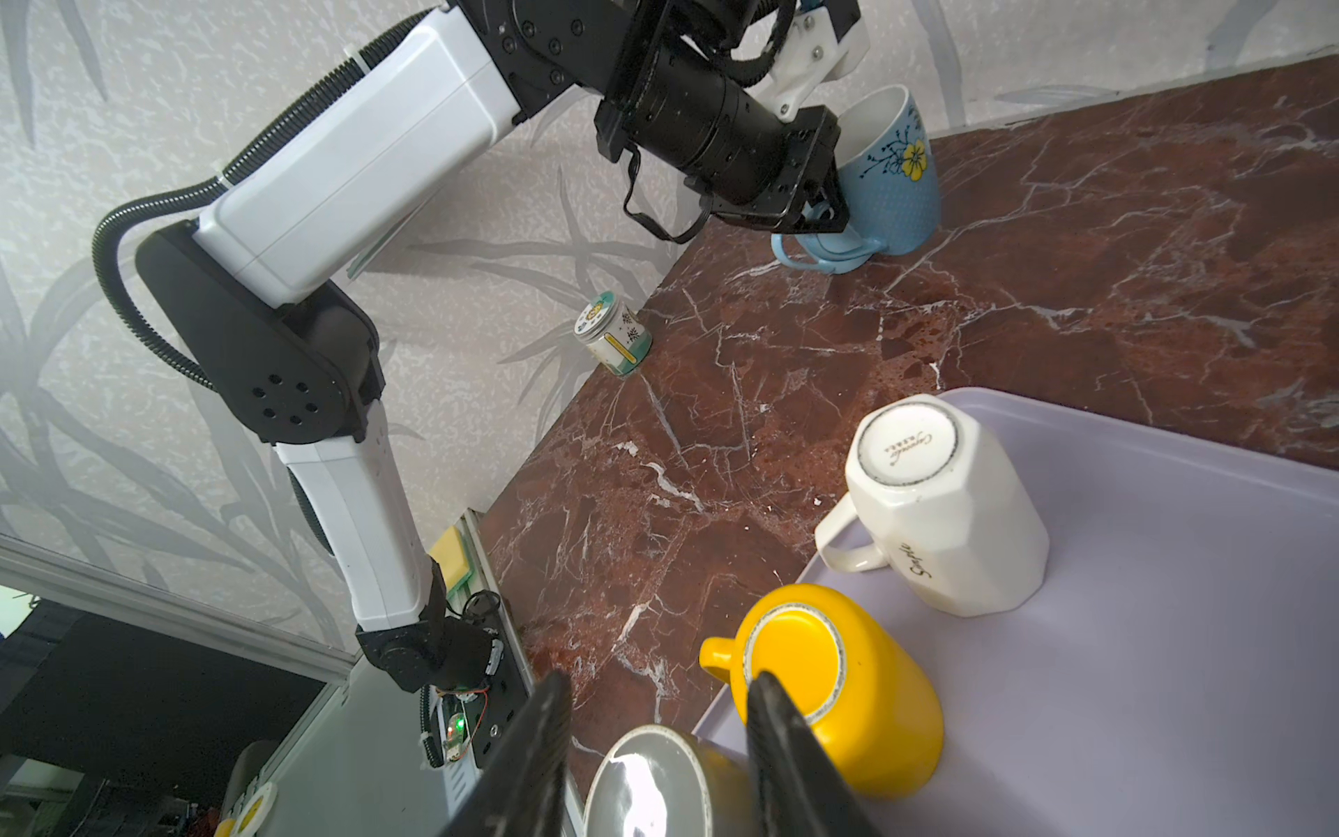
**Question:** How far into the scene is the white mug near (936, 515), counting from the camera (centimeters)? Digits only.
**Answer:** 21.7

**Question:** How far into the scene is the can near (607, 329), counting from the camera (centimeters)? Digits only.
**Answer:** 65.7

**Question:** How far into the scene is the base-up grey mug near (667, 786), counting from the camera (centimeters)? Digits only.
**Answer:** 21.3

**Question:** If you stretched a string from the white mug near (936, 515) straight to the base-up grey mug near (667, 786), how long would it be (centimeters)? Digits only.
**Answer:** 16.9

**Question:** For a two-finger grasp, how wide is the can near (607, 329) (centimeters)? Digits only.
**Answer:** 10.6

